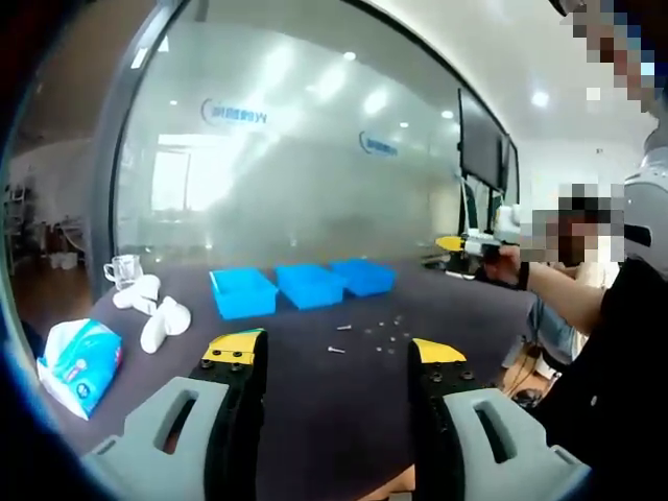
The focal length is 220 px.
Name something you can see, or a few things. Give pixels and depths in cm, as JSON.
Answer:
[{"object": "dark bench", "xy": [313, 386], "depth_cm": 22.1}]

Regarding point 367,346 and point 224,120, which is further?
point 224,120

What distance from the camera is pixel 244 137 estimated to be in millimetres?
624

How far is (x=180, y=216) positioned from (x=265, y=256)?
1.072ft

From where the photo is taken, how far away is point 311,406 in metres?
0.19

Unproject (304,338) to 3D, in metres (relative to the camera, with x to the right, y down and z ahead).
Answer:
(-0.058, 0.156, 0.329)

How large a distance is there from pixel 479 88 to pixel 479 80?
4.53 inches

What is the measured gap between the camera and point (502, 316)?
0.39 metres

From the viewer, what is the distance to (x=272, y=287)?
0.41 m

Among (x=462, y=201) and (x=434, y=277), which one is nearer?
(x=434, y=277)

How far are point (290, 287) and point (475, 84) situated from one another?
2.53 meters

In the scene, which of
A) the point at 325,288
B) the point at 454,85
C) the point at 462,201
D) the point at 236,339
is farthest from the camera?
the point at 454,85

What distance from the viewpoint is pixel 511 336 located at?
30.5 centimetres

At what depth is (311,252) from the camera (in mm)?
836

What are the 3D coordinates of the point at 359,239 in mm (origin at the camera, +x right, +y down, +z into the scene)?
(84, -11, 957)

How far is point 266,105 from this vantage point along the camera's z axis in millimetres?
638

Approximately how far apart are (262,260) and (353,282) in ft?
1.17

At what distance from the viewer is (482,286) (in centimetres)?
62.2
